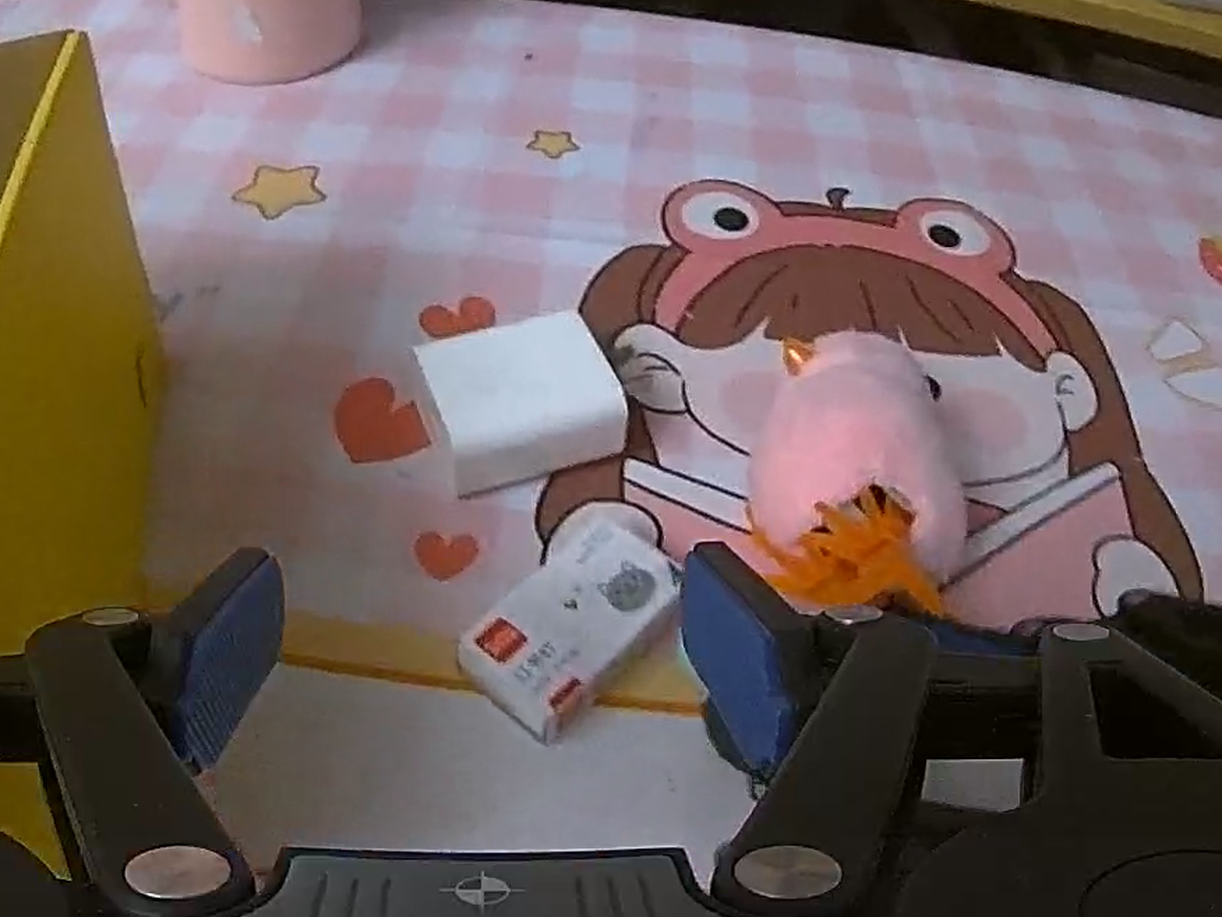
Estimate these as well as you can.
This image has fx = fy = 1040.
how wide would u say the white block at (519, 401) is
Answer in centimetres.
About 5.4 cm.

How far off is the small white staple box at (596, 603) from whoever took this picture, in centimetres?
25.0 cm, roughly.

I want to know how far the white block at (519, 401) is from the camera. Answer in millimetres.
The depth is 286 mm.

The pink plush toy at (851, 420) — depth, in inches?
Maybe 9.8 in.

